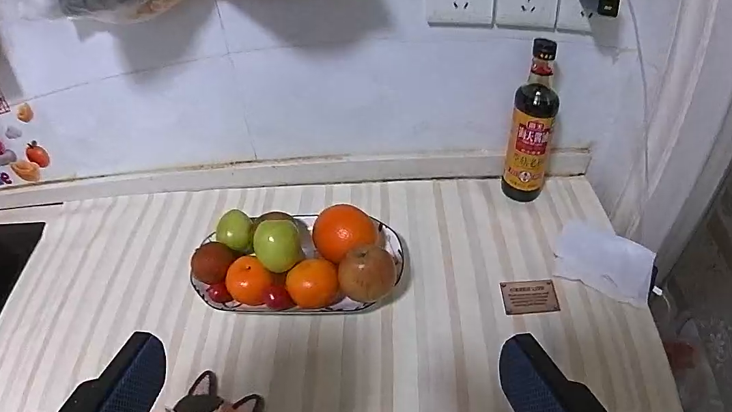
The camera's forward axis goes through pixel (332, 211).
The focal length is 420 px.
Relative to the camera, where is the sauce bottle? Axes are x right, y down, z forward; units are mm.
(263, -151, 483)

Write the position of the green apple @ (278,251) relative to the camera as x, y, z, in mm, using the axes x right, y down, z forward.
(-59, 38, 468)

